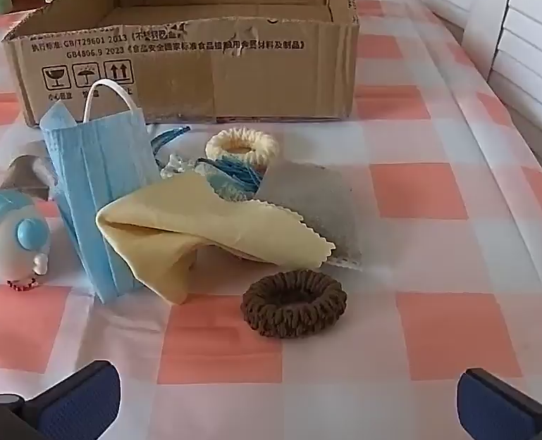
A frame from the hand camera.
How far from the camera would you say the blue face mask seen at 97,188 is? Answer in inches. A rough figure will do.
It's about 9 inches away.
What distance separates the brown scrunchie seen at 294,304 from the grey cloth seen at 316,202? Answer in inches. A rough figure will do.
They're about 2 inches apart.
Which is nearer in depth, the grey cloth seen at 316,202 or the cream scrunchie seen at 243,146?
The grey cloth, by the look of it.
Estimate the camera's range to the open cardboard box seen at 196,47. Answer in inches. A rough figure will do.
Maybe 13 inches.
In this picture, how far from the camera is the yellow cloth seen at 210,234? Answer in inches. A rough figure will do.
That's 9 inches.
From the camera's point of view, is pixel 481,246 or pixel 225,402 farther away?
My answer is pixel 481,246.
In this picture, how far from the camera is the brown scrunchie seen at 294,304? Answer in inches. A rough figure will do.
It's 10 inches away.
Does pixel 466,288 fall at a range of less than 4.6 inches from the camera?
No.
